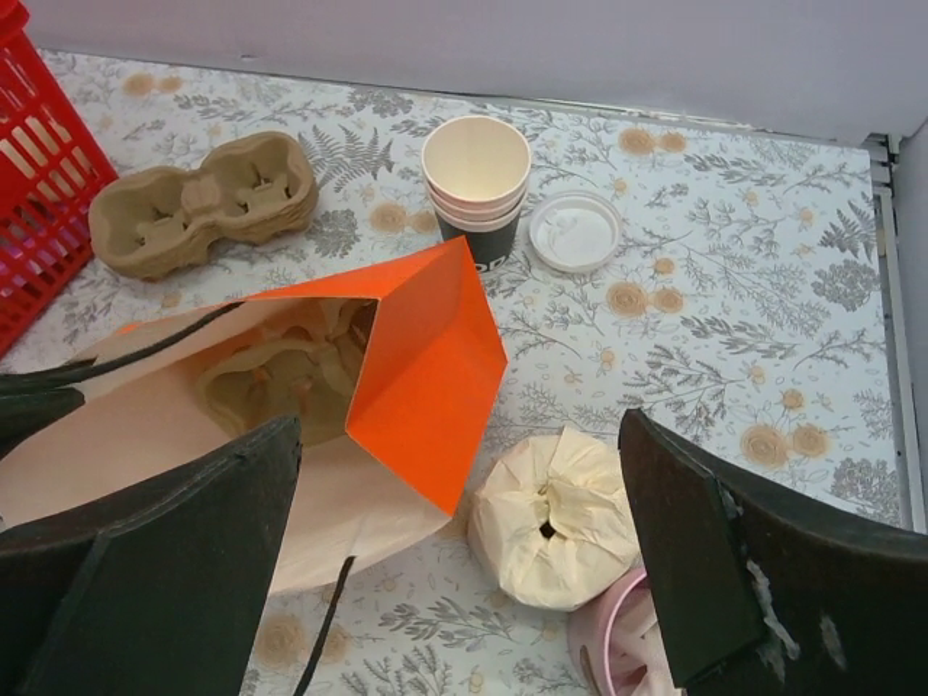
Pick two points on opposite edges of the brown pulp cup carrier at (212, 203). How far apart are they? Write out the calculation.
Real size ~ 21.6 cm
Edge pixels: (93, 243), (312, 170)
Apparent size = sqrt((312 - 93)**2 + (243 - 170)**2) = 231 px
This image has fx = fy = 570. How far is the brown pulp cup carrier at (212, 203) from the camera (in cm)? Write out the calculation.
Distance from the camera = focal length * real size / apparent size = 570 * 21.6 / 231 = 53.3 cm
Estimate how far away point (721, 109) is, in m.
0.64
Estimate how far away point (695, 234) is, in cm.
58.8
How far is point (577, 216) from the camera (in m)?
0.59
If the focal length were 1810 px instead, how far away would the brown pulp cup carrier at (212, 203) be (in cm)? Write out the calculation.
Distance from the camera = focal length * real size / apparent size = 1810 * 21.6 / 231 = 169.2 cm
